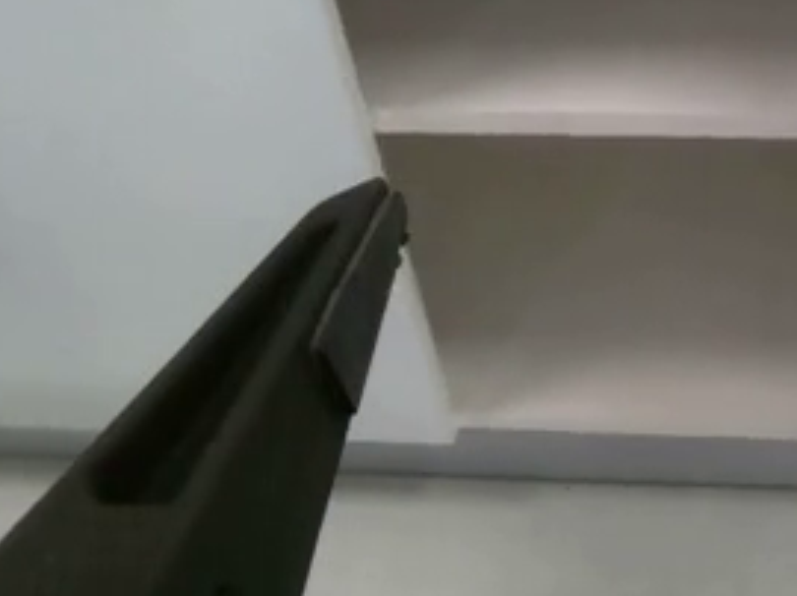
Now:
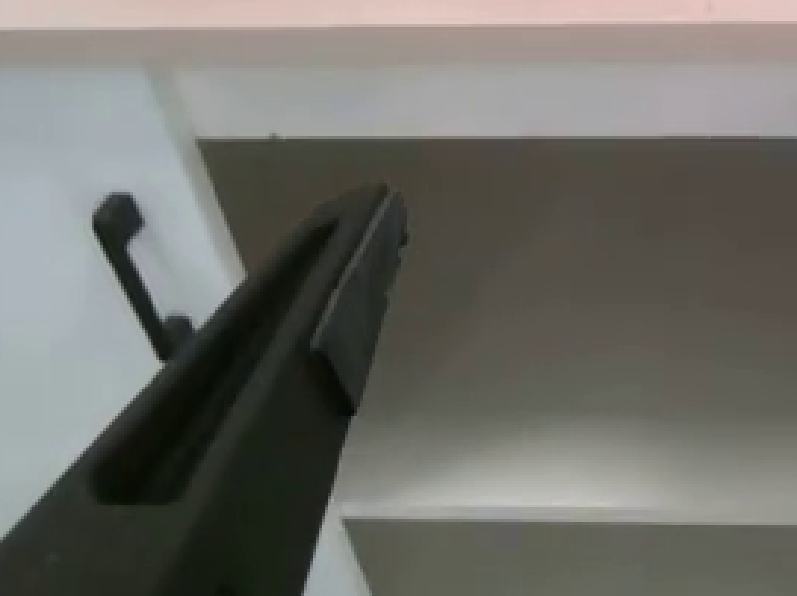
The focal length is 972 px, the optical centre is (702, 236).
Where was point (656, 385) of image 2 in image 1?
[722, 18]
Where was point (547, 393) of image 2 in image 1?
[601, 26]
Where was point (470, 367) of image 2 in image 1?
[516, 6]
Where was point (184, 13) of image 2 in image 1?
out of view
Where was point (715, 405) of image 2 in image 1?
[789, 34]
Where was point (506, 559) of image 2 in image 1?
[549, 276]
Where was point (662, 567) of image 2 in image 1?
[718, 285]
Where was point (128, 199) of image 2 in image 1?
out of view
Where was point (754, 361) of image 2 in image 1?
out of view
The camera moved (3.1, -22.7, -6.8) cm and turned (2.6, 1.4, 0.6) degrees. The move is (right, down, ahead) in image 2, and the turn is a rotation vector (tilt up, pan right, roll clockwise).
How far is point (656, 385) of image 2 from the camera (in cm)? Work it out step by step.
Match in image 1: (722, 18)
Lens distortion: small
Without the rotation = (722, 18) rotated by (-2.6, -1.4, -0.6) degrees = (696, 64)
Disparity in y = 64 - 385 = -321 px
Pixels from centre = 64 - 236 = -172 px
Depth = (focal length * move down - pixels from centre * move ahead) / disparity = (972 * (-22.7) - (-172) * (-6.8)) / (-321) = (-22064.4 - 1169.6) / (-321) = -23234 / (-321) = 72.4 cm
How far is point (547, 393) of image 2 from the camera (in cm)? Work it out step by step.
Match in image 1: (601, 26)
Lens distortion: small
Without the rotation = (601, 26) rotated by (-2.6, -1.4, -0.6) degrees = (576, 72)
Disparity in y = 72 - 393 = -321 px
Pixels from centre = 72 - 236 = -164 px
Depth = (focal length * move down - pixels from centre * move ahead) / disparity = (972 * (-22.7) - (-164) * (-6.8)) / (-321) = (-22064.4 - 1115.2) / (-321) = -23179.6 / (-321) = 72.2 cm
